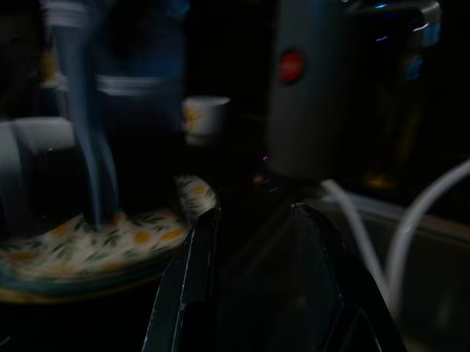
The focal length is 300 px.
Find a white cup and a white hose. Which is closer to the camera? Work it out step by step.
White cup: at (204, 111), depth ≈ 54.1 cm
White hose: at (353, 216), depth ≈ 41.8 cm
Compare the depths: 41.8 < 54.1
Closer to the camera: white hose
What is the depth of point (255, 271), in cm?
30.3
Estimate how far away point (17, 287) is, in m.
0.182
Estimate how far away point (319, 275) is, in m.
0.077
